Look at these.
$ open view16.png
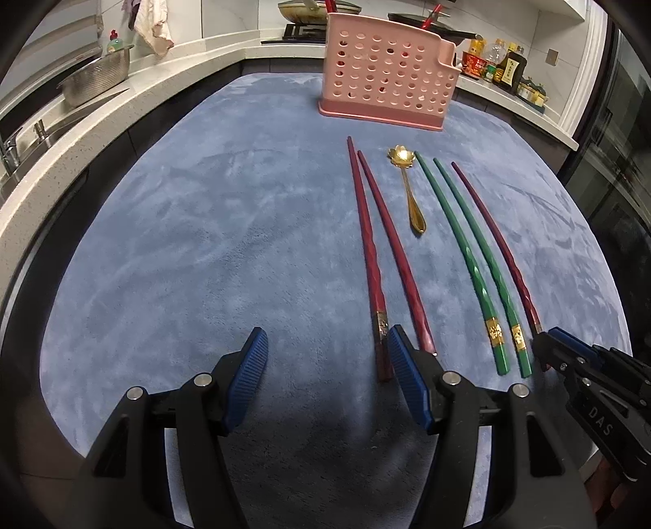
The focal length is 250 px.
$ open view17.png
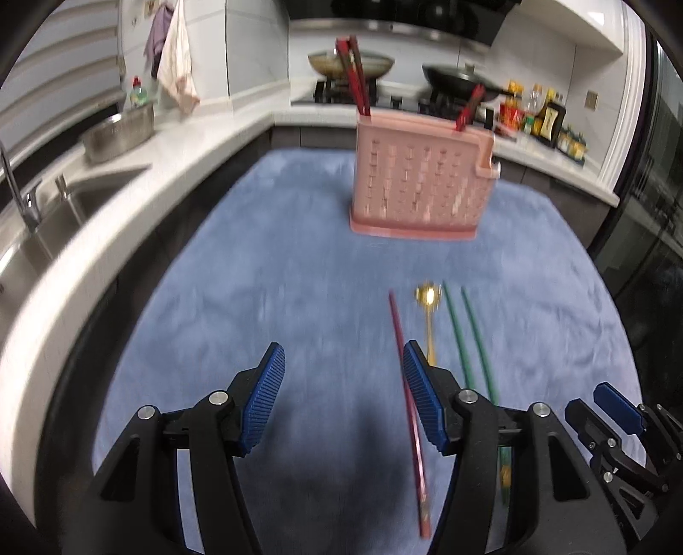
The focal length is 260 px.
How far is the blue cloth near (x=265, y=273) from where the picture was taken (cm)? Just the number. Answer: 28.7
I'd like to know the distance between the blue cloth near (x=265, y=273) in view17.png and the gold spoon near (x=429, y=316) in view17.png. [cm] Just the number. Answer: 18.3
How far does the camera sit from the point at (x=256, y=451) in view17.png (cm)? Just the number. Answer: 16.4
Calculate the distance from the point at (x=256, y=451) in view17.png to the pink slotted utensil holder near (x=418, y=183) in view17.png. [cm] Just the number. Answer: 31.5
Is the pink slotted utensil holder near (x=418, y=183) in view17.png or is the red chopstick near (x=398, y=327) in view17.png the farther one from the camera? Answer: pink slotted utensil holder
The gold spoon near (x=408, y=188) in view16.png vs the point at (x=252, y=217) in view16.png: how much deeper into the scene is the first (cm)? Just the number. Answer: 3.5
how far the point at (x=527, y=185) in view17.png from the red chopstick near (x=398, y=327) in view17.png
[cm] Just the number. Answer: 78.8
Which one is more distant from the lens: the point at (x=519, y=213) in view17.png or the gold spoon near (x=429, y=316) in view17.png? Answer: point at (x=519, y=213) in view17.png
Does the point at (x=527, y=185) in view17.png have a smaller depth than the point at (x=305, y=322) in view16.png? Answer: no
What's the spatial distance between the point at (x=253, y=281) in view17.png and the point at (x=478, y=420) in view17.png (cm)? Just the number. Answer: 25.9
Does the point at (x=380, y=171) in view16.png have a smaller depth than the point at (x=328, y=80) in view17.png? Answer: yes
